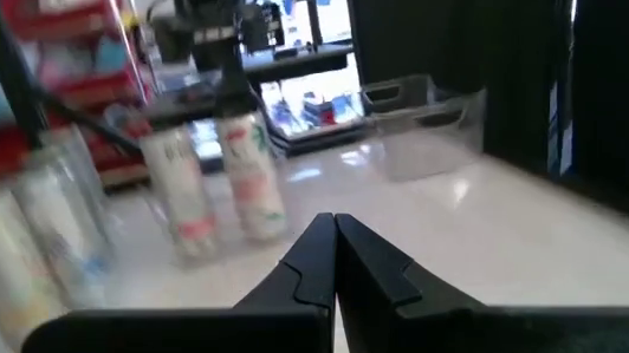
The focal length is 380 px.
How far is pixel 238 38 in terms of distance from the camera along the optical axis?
0.427m

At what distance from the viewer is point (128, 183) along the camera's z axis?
29.71 inches

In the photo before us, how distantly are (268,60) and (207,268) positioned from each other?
111.3 centimetres

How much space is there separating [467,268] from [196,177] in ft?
0.986

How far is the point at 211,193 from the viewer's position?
0.646 metres

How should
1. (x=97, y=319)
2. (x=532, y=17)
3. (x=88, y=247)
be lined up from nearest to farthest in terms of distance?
(x=97, y=319) < (x=88, y=247) < (x=532, y=17)

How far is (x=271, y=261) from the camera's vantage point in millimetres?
436

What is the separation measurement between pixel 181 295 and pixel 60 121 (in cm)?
48.3

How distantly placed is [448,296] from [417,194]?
478 mm

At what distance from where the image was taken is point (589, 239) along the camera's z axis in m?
0.385

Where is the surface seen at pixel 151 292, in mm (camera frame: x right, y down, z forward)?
(-178, 127, 417)

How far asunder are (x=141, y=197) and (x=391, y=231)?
465 mm

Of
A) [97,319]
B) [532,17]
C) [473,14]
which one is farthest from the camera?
[473,14]

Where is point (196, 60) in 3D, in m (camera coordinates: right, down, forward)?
(-0.133, -0.131, 0.425)

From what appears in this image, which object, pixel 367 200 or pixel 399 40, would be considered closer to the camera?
pixel 367 200

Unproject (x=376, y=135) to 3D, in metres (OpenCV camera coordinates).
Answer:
(0.089, -0.060, 0.556)

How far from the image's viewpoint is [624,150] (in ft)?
1.699

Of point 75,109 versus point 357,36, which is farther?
point 357,36

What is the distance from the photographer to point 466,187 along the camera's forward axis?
1.724ft

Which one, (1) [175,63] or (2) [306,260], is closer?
(2) [306,260]

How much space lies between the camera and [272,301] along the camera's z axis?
61mm

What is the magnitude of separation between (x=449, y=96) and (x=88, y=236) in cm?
57.3

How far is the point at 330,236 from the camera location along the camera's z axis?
8.8 cm
